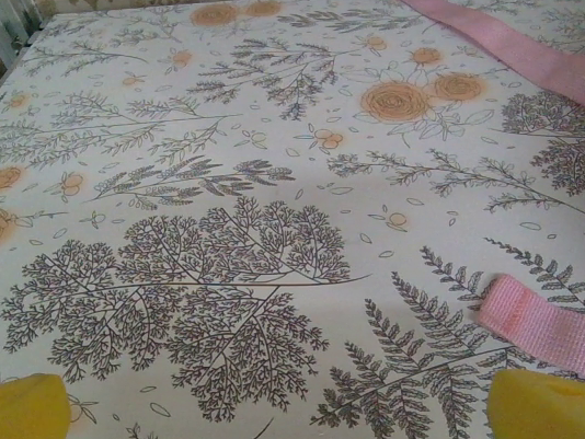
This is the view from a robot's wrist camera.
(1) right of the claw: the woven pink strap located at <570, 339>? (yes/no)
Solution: Yes.
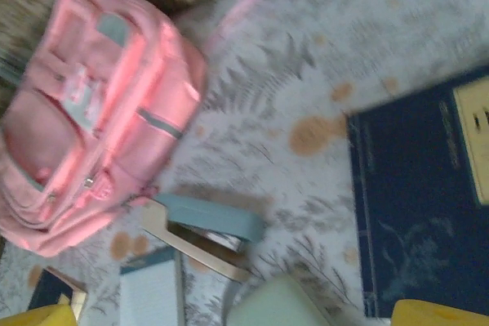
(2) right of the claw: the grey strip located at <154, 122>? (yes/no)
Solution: No.
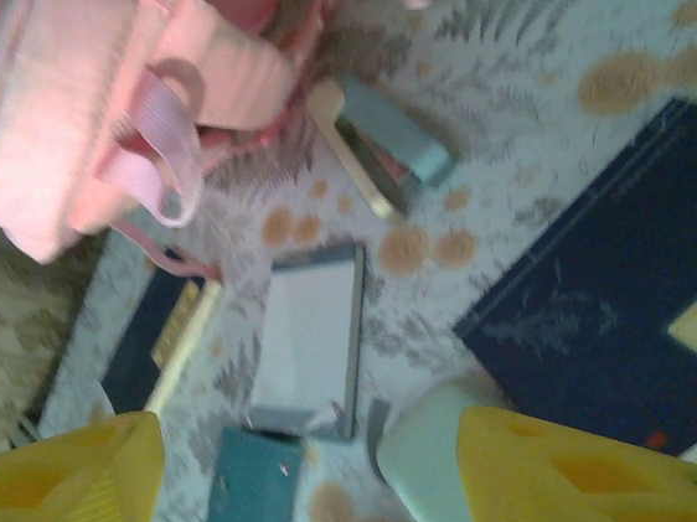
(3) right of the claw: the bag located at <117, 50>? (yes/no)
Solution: No.
